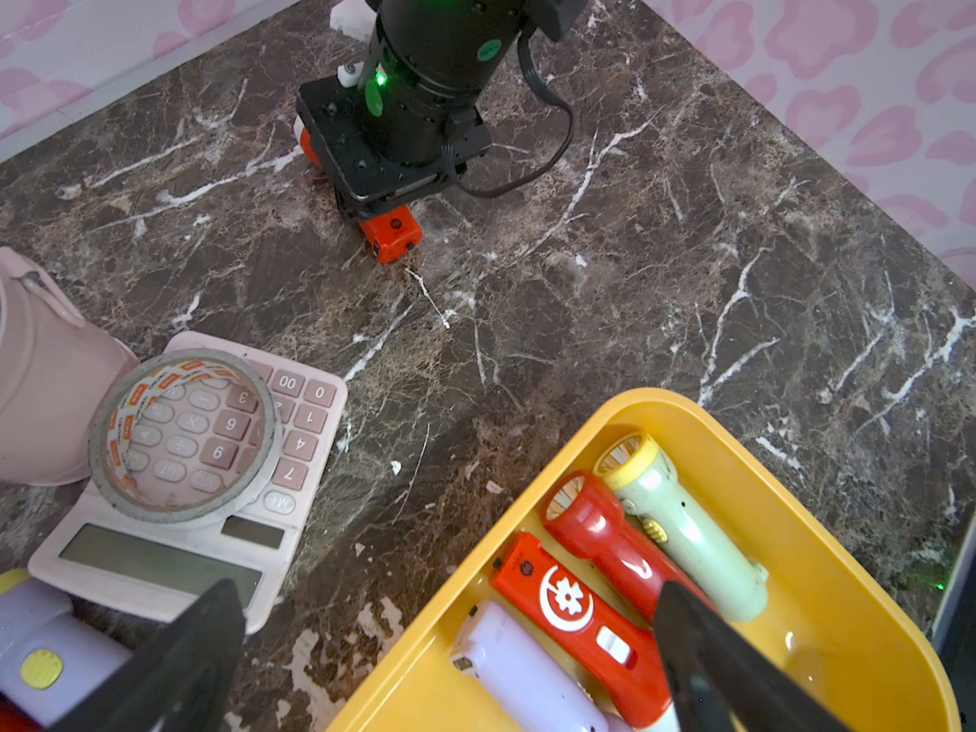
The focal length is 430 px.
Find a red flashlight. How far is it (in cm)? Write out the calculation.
Location: (543, 590)
Opposite edges: (574, 657), (618, 613)
Apparent size = sqrt((618 - 574)**2 + (657 - 613)**2) = 62 px
Actual size ~ 3.4 cm
Distance from the camera = focal length * actual size / apparent size = 430 * 3.4 / 62 = 23.6 cm
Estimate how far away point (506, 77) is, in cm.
40.2
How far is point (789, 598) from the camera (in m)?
0.281
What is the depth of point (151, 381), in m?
0.246
